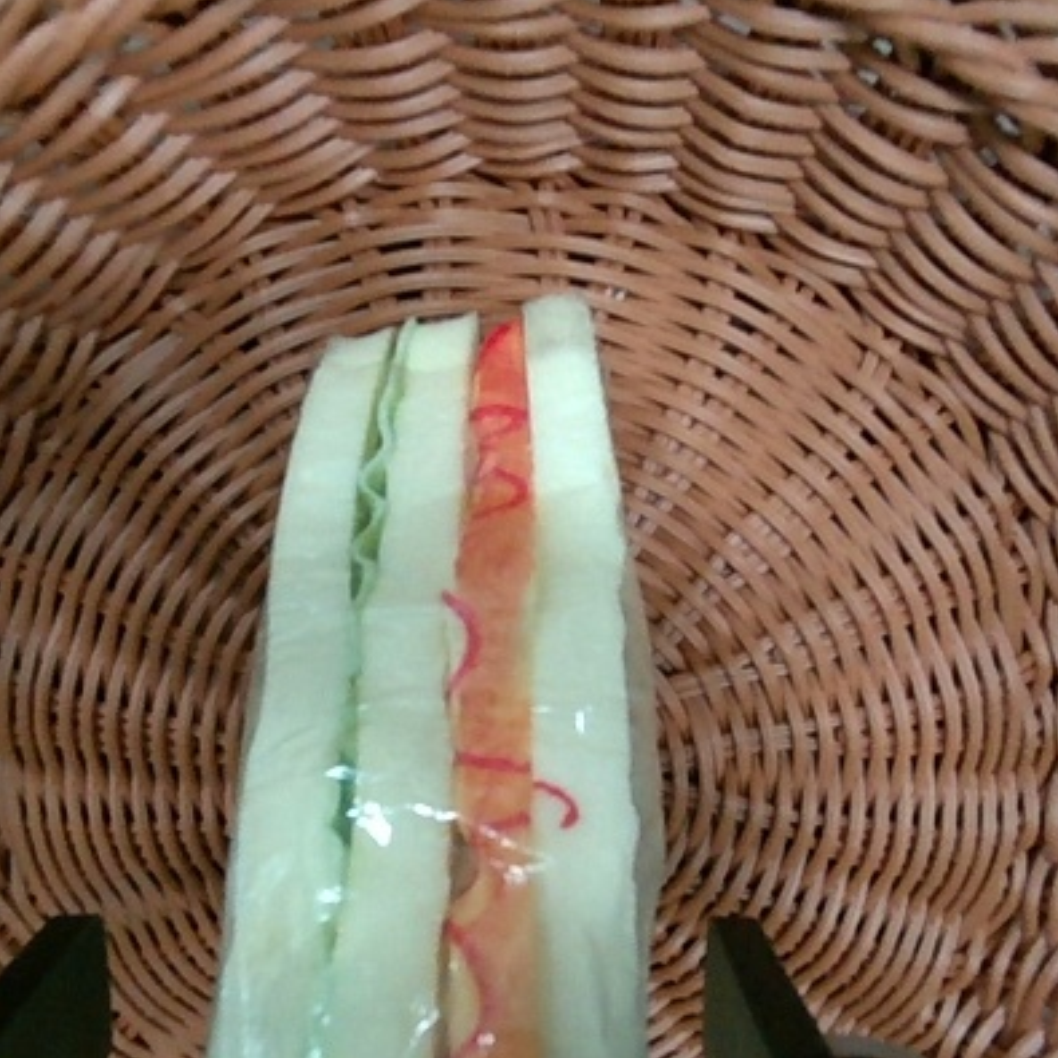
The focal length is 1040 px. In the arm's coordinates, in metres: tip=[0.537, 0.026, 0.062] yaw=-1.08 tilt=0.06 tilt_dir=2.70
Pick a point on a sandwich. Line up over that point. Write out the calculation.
Sandwich: pixel (432, 831)
Where the gripper would land: (415, 935)
Error right in the picture ≈ 0.007 m
Error up in the picture ≈ 0.032 m
Picture right, in the arm's axes = (cos(yaw), sin(yaw)) = (cos(-1.08), sin(-1.08)) = (0.471, -0.882)
Picture up, in the arm's axes = (-sin(yaw), cos(yaw)) = (0.882, 0.471)
Move = error right · picture right + error up · picture up = 0.007 · (0.471, -0.882) + 0.032 · (0.882, 0.471) = (0.032, 0.009) m
Goal = tip + move = (0.537, 0.026) + (0.032, 0.009) = (0.569, 0.035) m
Distance to move = √(0.032² + 0.009²) = 0.033 m
Lined up already (within 0.02 m)? 0.033 ≥ 0.02, so no
